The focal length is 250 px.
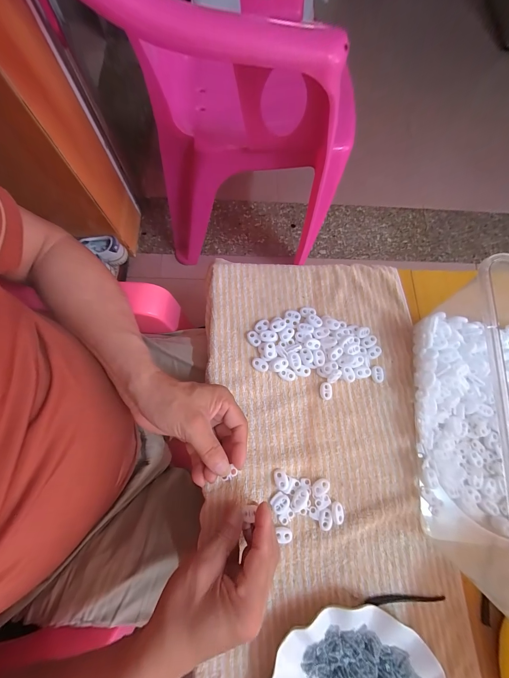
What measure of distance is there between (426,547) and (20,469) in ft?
1.40

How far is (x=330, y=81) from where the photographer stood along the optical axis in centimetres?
38.4

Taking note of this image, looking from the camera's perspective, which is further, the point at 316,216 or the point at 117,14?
the point at 316,216

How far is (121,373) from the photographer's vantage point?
264 mm

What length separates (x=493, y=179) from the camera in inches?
43.90

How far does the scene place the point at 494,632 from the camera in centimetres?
27.8

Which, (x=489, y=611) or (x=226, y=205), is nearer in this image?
(x=489, y=611)

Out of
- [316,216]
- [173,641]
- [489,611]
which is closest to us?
[173,641]

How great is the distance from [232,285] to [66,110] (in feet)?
1.93

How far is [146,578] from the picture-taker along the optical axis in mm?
307

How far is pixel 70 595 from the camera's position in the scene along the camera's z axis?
298mm

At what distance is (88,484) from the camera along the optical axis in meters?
0.25

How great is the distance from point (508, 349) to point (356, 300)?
0.631 feet

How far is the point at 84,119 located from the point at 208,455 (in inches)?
31.97

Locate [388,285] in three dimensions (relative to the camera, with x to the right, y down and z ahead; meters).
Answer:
(0.198, -0.080, 0.375)

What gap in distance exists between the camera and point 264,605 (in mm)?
204

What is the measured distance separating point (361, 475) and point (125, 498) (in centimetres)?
31.4

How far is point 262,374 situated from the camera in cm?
33.2

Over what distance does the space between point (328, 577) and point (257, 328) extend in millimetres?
297

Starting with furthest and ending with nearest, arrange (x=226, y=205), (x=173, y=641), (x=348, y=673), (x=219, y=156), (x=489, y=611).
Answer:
(x=226, y=205) > (x=219, y=156) > (x=489, y=611) > (x=348, y=673) > (x=173, y=641)

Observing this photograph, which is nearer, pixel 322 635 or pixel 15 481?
pixel 15 481

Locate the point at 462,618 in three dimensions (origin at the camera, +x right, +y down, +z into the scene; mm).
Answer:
(228, 308, 279)

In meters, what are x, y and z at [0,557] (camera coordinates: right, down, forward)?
(-0.203, 0.175, 0.203)
